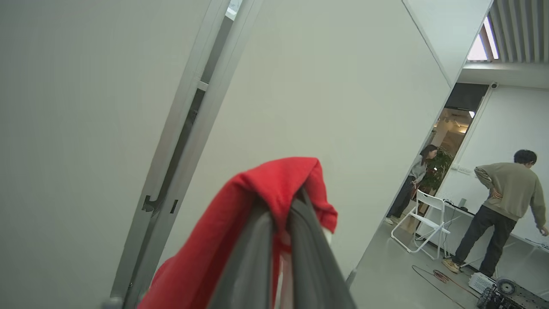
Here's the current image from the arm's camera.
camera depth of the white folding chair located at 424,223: 273 cm.
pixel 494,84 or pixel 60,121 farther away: Pixel 494,84.
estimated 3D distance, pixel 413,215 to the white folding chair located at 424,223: 16 cm.
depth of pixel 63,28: 29 cm.
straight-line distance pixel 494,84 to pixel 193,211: 414 cm.
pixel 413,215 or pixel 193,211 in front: Pixel 193,211.
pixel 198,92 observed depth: 43 cm.
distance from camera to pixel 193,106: 43 cm.
